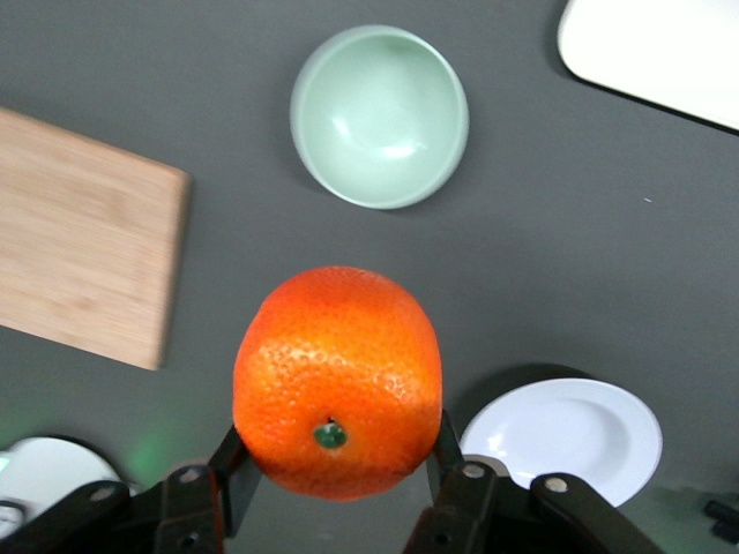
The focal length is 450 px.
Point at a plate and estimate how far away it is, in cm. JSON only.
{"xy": [583, 427], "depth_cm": 50.6}
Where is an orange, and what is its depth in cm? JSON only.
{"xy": [337, 369], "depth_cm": 11.9}
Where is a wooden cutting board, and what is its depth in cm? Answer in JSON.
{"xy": [94, 212], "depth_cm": 43.8}
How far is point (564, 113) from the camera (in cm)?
38.9
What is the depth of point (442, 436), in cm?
13.7
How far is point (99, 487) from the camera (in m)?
0.106
